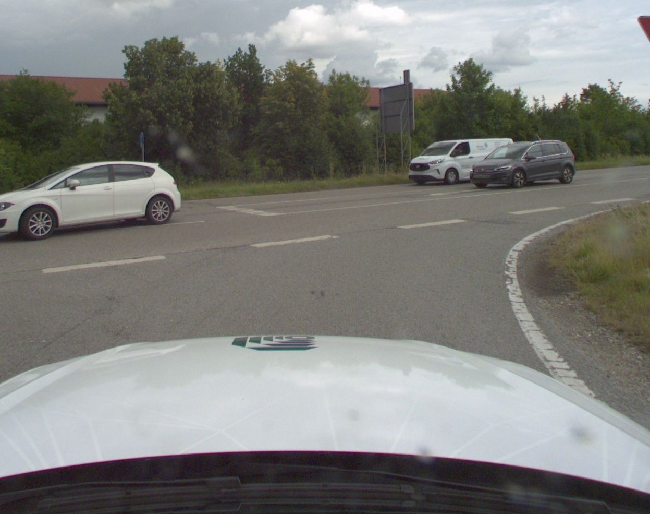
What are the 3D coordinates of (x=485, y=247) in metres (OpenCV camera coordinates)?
(2.24, -0.18, 7.67)

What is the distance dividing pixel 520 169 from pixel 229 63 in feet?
81.2

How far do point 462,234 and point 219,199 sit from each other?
11101 millimetres

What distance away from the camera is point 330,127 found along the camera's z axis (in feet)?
108

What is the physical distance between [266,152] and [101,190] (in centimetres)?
2338

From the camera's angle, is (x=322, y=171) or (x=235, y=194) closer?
(x=235, y=194)

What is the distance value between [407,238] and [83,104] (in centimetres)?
3686

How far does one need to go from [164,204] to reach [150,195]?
40cm

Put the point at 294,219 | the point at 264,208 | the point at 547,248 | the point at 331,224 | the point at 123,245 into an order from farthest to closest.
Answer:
the point at 264,208, the point at 294,219, the point at 331,224, the point at 123,245, the point at 547,248

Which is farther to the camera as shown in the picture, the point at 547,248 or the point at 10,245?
the point at 10,245

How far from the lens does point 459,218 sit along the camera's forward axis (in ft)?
34.1

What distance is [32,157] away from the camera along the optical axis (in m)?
27.6

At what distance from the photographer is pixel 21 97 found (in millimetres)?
27186

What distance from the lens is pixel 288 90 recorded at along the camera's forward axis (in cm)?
2979

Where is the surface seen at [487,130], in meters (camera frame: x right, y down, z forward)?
(12.13, -9.43, 38.68)

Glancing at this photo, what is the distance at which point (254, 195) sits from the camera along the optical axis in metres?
19.2

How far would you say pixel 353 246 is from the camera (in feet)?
25.5

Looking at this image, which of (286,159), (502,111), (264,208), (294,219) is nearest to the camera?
(294,219)

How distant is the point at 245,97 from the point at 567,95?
99.0 ft

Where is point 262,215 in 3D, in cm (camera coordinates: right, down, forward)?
(-156, -98, 1227)

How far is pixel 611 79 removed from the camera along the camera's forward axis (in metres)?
47.5

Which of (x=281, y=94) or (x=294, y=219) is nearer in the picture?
(x=294, y=219)

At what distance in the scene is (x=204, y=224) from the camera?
10.8 meters
